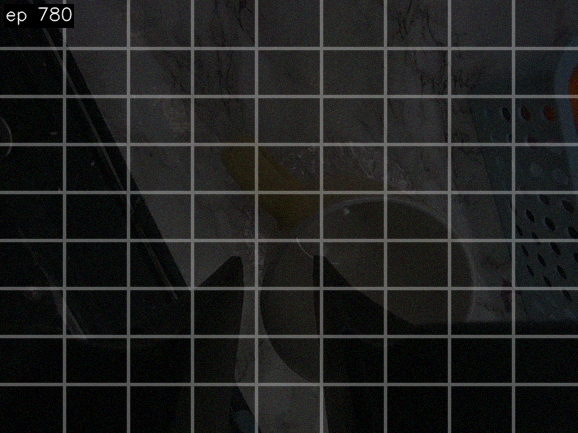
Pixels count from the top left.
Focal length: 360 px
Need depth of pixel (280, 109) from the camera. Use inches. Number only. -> 8.3
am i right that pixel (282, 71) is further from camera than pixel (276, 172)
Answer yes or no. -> yes
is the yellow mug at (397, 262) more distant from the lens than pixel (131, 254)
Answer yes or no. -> no
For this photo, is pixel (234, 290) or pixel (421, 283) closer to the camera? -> pixel (234, 290)
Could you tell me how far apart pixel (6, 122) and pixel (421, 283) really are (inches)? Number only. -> 9.5
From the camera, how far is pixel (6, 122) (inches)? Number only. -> 7.9
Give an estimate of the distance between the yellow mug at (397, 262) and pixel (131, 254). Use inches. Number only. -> 6.6
